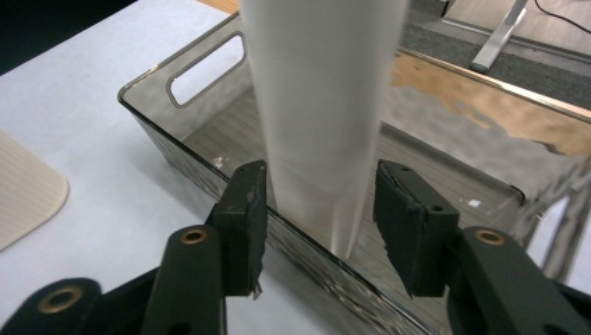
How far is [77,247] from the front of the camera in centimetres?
22.8

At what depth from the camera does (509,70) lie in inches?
46.04

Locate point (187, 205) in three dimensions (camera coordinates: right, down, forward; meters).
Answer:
(-0.086, 0.031, 0.241)

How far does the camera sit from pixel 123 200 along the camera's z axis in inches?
9.77

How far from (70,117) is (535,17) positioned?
1778mm

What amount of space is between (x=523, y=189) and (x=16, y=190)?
367 millimetres

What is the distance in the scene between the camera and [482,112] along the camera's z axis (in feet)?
0.677

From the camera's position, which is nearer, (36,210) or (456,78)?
(456,78)

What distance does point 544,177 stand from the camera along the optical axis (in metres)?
0.203

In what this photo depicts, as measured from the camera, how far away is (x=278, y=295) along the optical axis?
0.199 m

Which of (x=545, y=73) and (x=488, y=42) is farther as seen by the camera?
(x=488, y=42)

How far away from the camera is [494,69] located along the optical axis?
3.873 ft

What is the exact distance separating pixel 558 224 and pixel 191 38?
38.7 centimetres

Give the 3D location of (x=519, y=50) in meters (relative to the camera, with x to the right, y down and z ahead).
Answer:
(0.917, -0.475, 1.228)

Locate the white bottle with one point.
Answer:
(317,140)

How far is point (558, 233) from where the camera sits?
0.145 meters

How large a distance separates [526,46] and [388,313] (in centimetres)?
154.1

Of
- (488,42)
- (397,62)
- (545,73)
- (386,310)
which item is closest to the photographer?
(386,310)
